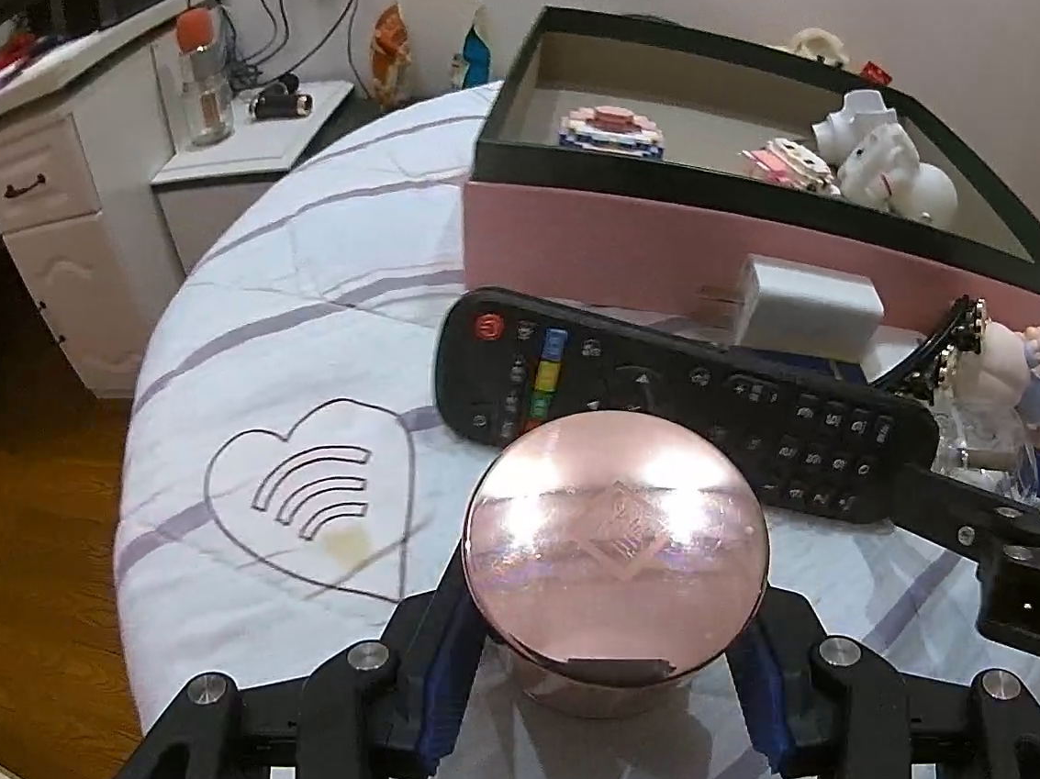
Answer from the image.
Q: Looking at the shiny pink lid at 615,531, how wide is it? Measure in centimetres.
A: roughly 4.8 centimetres
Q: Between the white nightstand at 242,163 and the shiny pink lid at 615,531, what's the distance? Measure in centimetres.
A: roughly 98.6 centimetres
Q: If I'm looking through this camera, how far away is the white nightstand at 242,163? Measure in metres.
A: roughly 0.751 metres
